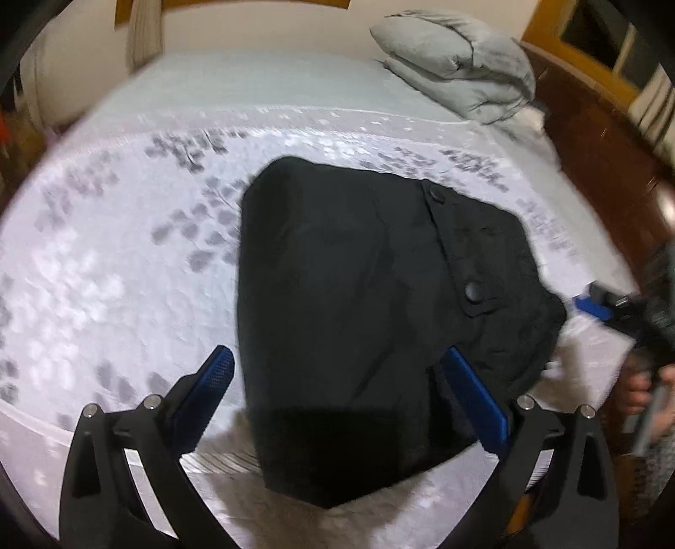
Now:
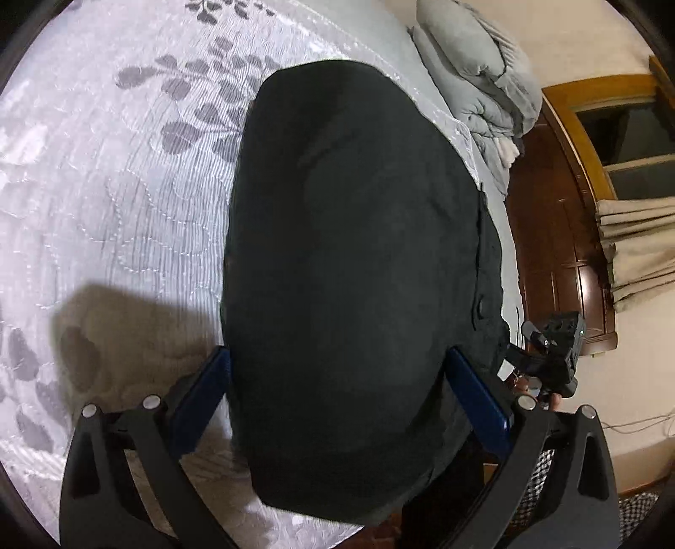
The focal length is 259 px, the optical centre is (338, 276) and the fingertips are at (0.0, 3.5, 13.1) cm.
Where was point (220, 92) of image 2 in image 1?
[219, 220]
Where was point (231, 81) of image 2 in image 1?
[225, 208]
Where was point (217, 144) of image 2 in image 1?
[226, 256]
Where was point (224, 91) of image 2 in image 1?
[222, 218]
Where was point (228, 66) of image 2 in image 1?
[220, 198]
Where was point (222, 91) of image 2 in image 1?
[220, 219]
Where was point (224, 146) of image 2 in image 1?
[231, 255]
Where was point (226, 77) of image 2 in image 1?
[221, 208]
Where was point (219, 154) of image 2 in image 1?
[228, 262]
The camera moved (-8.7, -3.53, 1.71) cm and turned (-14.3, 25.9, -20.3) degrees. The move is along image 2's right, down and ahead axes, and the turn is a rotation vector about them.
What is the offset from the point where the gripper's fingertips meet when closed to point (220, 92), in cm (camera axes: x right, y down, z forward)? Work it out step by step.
Match in image 1: (219, 220)
Lens distortion: too large to triangulate
Depth by eye ≈ 11.6 cm
Right of the camera ≈ -7.2 cm
Down from the camera ≈ -11.2 cm
From the fingertips = (right, down, depth) − fingertips = (-7.2, -11.2, 11.6) − (0.0, 3.5, 13.1) = (-7.2, -14.7, -1.5) cm
Between the fingers? no
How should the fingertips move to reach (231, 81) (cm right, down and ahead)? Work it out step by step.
Match in image 1: (225, 208)
Lens distortion: too large to triangulate
Depth by eye ≈ 12.3 cm
Right of the camera ≈ -7.0 cm
Down from the camera ≈ -12.8 cm
From the fingertips = (right, down, depth) − fingertips = (-7.0, -12.8, 12.3) − (0.0, 3.5, 13.1) = (-7.0, -16.3, -0.8) cm
Between the fingers? no
